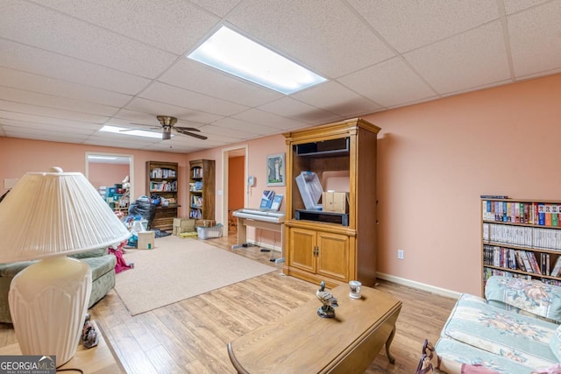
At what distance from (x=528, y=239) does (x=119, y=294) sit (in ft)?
14.3

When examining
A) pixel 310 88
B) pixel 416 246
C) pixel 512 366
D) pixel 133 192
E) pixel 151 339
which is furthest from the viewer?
pixel 133 192

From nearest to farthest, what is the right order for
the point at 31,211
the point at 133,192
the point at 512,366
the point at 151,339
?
the point at 31,211, the point at 512,366, the point at 151,339, the point at 133,192

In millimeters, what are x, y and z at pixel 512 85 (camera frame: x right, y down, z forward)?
(2381, -1044, 2518)

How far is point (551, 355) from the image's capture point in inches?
54.0

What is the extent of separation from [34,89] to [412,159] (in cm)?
444

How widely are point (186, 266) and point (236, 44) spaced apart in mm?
3333

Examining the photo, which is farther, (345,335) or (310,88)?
(310,88)

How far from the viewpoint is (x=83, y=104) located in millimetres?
3078

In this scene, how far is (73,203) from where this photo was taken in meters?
0.91

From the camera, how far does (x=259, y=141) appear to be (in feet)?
17.5

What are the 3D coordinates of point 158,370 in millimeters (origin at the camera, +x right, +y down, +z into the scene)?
(-879, 1323, 1763)

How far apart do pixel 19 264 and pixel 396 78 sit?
4.05m

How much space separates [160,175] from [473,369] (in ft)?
24.6

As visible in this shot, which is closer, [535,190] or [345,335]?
[345,335]

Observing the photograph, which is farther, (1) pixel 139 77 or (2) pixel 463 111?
(2) pixel 463 111

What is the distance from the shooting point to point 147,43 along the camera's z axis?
181cm

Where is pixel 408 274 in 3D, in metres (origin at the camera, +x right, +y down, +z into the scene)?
(1.69, 1.15, 3.22)

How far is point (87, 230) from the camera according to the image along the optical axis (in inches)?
35.4

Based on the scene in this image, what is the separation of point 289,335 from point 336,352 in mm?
280

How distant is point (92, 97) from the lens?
2844 millimetres

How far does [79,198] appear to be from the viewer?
3.08ft

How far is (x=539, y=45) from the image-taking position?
5.99 ft
